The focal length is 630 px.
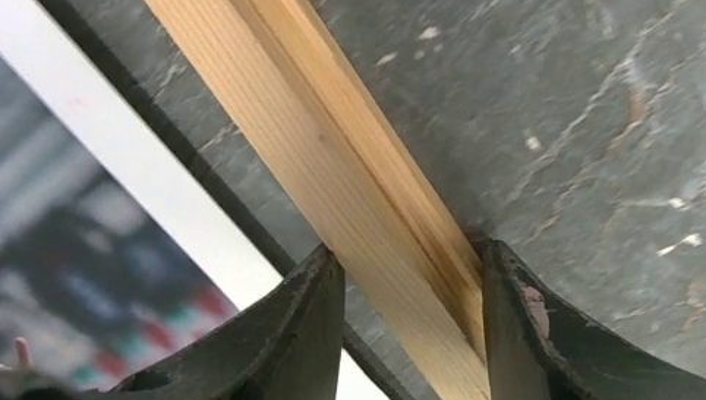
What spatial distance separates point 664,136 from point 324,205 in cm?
7.4

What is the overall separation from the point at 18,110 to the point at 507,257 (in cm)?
11.8

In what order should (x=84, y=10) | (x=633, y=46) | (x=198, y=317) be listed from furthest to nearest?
(x=198, y=317) → (x=84, y=10) → (x=633, y=46)

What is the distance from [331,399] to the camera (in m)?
0.12

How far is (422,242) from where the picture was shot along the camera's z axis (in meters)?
0.14

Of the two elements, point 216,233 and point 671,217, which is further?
point 216,233

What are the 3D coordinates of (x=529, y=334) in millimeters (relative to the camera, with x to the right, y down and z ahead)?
(25, 19, 88)

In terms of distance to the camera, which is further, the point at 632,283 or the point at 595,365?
the point at 632,283

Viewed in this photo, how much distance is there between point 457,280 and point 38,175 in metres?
0.11

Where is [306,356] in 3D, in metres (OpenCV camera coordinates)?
(-0.007, 0.023, 0.097)

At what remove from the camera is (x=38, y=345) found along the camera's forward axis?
0.632 feet

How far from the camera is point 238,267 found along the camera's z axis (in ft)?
0.54

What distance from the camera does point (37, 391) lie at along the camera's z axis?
0.04 m

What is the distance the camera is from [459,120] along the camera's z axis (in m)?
0.14

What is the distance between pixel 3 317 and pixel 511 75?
0.513ft

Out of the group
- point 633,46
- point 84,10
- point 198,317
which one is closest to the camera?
point 633,46

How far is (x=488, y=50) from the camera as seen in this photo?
0.420 feet

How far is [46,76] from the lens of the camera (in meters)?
0.15

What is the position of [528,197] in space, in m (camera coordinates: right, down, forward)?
(0.040, -0.001, 0.141)

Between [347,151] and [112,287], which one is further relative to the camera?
[112,287]

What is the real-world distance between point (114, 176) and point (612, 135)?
11.6 cm

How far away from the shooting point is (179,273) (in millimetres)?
169
